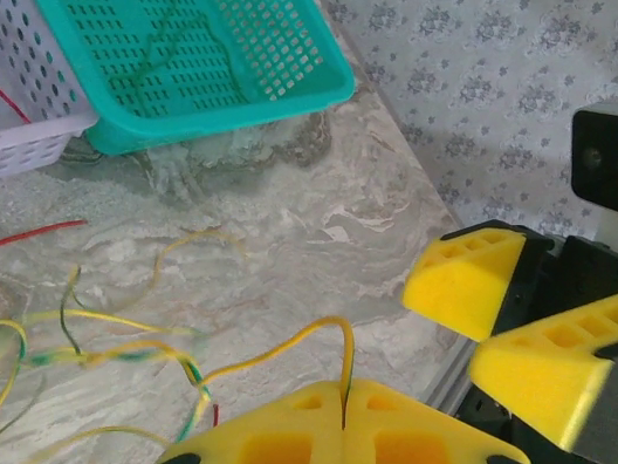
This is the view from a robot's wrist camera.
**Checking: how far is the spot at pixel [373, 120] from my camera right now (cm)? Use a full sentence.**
Judging by eye, the spot at pixel [373, 120] is 64.1 cm from the camera.

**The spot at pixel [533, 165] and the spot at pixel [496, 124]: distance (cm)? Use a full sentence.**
The distance from the spot at pixel [533, 165] to the spot at pixel [496, 124] is 7.9 cm.

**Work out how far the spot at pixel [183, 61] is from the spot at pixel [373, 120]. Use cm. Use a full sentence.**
In the real scene, the spot at pixel [183, 61] and the spot at pixel [373, 120] are separated by 27.9 cm, point to point.

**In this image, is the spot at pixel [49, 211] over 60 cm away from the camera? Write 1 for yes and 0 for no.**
0

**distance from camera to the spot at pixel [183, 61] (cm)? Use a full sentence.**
The camera sees the spot at pixel [183, 61] at a depth of 46.7 cm.

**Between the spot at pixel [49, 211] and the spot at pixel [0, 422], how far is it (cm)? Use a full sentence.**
A string stretched from the spot at pixel [0, 422] to the spot at pixel [49, 211] would measure 14.3 cm.

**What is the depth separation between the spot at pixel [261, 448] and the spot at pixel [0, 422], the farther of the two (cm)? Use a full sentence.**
Taking the spot at pixel [261, 448] as the reference, the spot at pixel [0, 422] is farther away by 21.2 cm.

